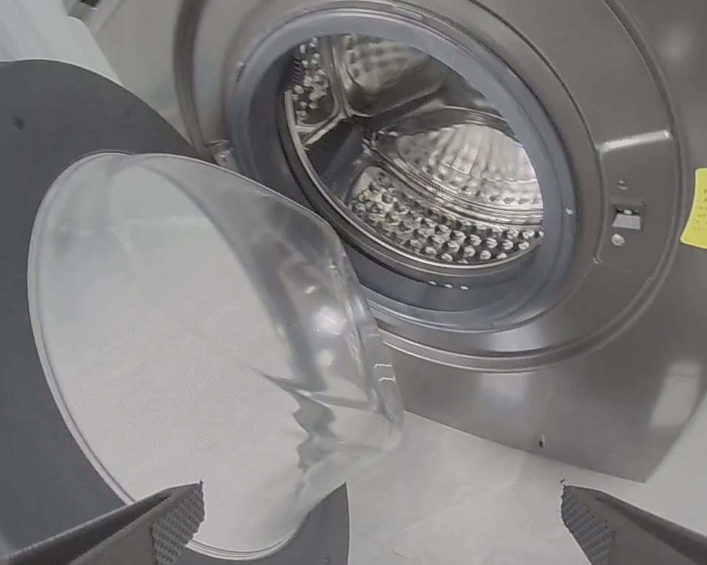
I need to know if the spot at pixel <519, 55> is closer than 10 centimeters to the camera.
No.
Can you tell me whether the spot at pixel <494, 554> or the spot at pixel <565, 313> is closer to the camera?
The spot at pixel <565, 313>.
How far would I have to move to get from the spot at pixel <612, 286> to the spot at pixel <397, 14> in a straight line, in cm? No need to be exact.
23 centimeters.
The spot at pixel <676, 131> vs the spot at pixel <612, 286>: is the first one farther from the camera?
No.
